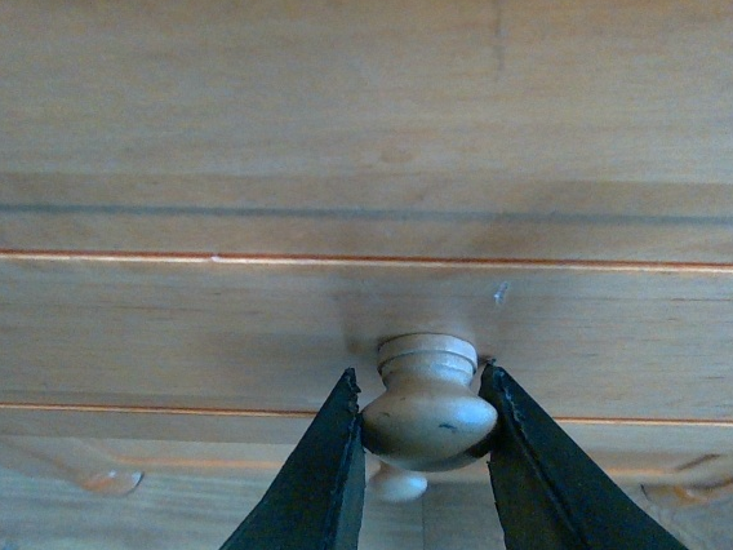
Determine whether pixel (394, 132) or pixel (429, 358) is closer to the camera.
pixel (394, 132)
What's the camera depth reading for pixel (78, 230), in cm? Just the number.
6.6
what is distance of pixel (578, 252) to the camera
Measure in cm. Just the number.
6.6
